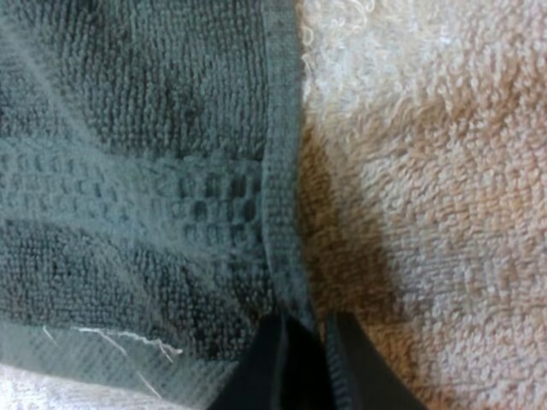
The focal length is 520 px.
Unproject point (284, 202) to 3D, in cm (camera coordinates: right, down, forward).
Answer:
(0.1, -0.2, 12.7)

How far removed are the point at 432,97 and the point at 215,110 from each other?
0.054 metres

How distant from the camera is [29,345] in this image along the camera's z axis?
15.8cm

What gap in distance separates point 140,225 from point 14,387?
73 millimetres

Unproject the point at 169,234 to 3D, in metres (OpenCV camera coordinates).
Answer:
(-0.029, 0.006, 0.135)

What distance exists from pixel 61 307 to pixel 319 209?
0.266ft

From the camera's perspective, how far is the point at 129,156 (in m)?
0.138

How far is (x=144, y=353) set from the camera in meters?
0.147

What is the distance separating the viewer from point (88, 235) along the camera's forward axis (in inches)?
5.84

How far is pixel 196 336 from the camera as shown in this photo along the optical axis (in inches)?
5.45

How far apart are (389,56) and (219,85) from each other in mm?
43

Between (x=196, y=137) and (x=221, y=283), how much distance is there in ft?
0.125

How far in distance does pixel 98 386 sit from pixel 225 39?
0.106m

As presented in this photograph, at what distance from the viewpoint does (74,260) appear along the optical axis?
151 millimetres

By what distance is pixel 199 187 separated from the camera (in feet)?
0.430

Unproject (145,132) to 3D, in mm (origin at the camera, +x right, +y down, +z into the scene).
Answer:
(-35, -21, 136)

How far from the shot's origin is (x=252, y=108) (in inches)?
5.14

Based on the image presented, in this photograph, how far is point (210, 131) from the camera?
0.133 m
